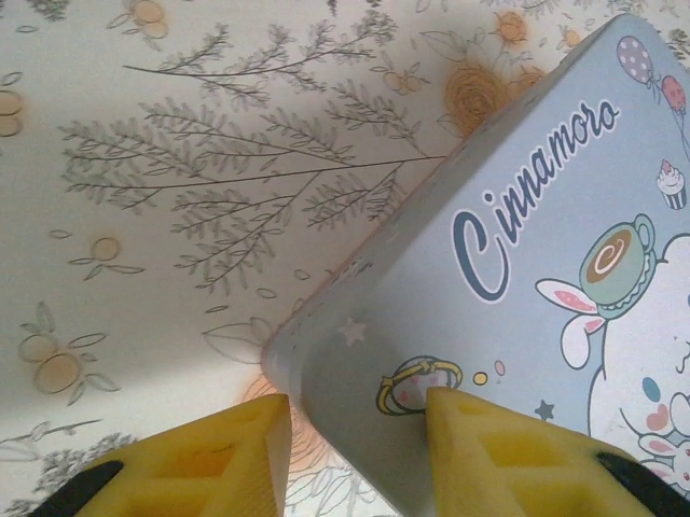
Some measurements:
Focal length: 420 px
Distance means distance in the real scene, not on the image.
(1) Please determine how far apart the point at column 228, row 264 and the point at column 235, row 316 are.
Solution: 1.9 centimetres
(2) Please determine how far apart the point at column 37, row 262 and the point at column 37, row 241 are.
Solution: 0.7 centimetres
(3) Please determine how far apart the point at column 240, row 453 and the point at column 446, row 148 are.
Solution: 17.0 centimetres
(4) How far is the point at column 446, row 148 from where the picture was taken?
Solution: 20.1 centimetres
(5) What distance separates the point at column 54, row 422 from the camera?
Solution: 13.1 centimetres
